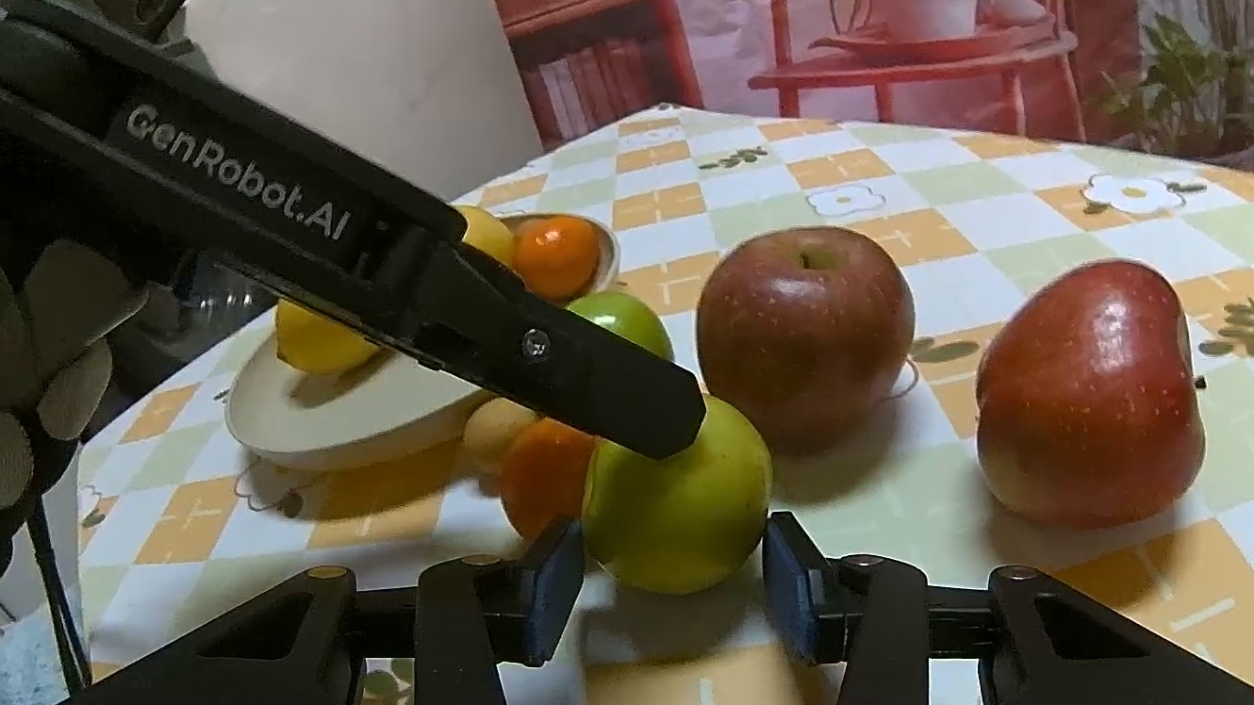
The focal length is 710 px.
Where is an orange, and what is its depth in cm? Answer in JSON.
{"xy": [555, 259], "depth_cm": 30.7}
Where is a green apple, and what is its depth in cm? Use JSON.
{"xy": [676, 522], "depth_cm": 14.3}
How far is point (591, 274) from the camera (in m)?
0.319
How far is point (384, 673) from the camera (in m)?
0.169
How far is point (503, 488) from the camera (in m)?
0.185
